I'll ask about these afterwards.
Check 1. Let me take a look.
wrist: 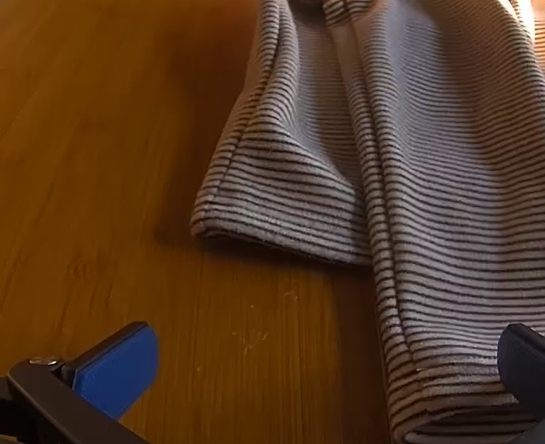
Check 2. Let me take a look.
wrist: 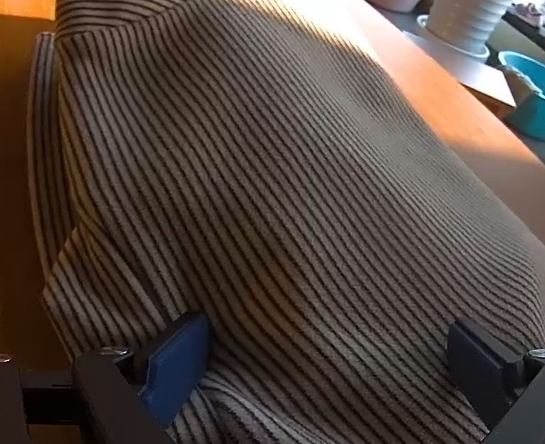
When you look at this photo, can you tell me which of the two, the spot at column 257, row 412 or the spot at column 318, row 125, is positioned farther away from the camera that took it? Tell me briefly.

the spot at column 318, row 125

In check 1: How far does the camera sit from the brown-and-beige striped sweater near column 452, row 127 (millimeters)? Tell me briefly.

About 247 millimetres from the camera.

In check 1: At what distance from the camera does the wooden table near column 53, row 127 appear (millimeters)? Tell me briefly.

257 millimetres, roughly.

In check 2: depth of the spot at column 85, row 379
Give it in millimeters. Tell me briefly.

Approximately 92 millimetres.

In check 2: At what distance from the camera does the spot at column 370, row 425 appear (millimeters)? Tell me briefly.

136 millimetres from the camera.

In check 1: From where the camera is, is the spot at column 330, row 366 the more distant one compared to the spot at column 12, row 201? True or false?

False.

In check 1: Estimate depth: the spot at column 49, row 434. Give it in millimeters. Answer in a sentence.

The spot at column 49, row 434 sits about 81 millimetres away.

